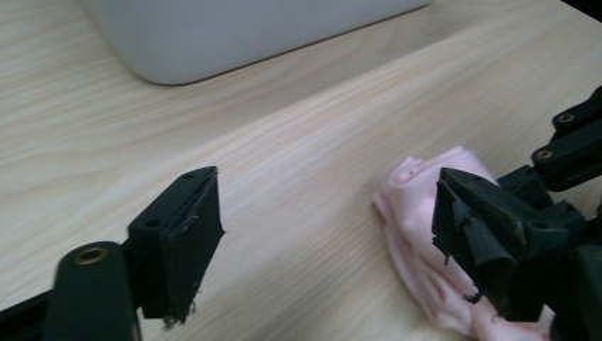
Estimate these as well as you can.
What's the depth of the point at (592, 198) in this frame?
approx. 19.0 centimetres
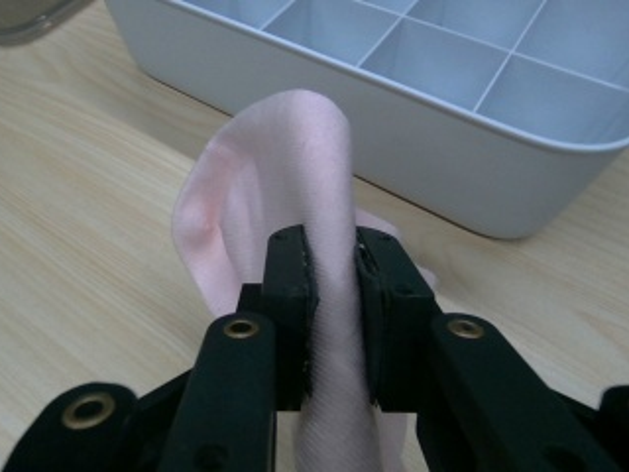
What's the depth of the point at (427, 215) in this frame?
approx. 24.0 centimetres
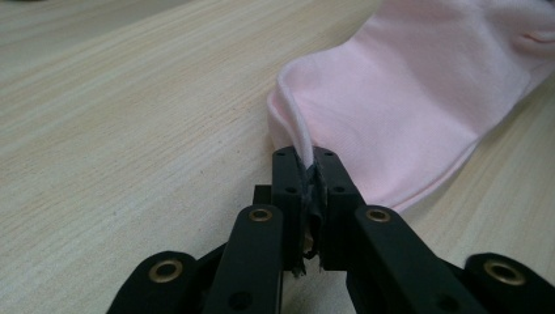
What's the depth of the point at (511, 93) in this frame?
approx. 15.0 centimetres
